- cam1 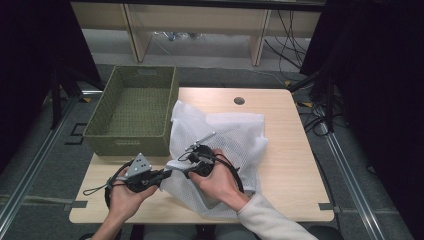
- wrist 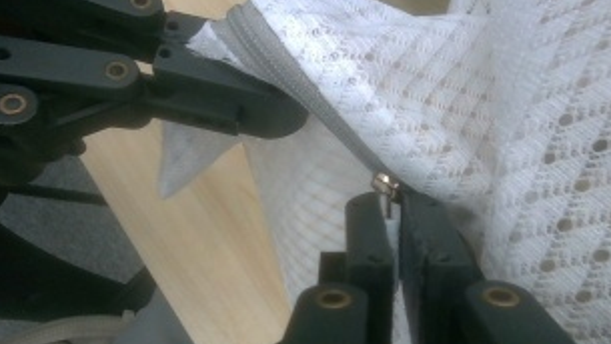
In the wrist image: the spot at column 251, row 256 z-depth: 223mm.
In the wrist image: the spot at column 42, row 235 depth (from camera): 1119mm.
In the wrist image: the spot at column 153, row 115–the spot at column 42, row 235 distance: 1180mm.
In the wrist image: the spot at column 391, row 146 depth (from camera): 94mm.
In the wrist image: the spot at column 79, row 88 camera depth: 105mm.
